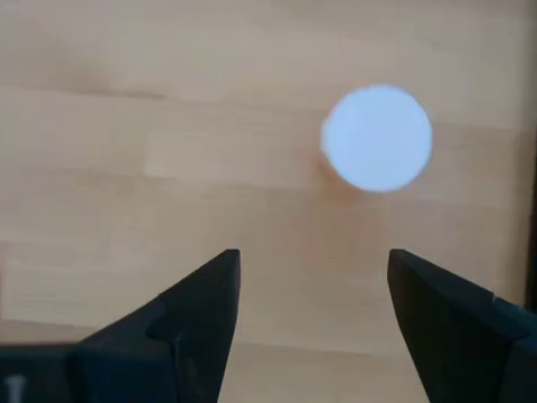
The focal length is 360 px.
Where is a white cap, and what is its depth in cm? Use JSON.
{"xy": [376, 132], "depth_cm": 15.0}
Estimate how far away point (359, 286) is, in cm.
21.7
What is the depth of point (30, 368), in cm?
3.5
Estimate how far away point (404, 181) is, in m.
0.149
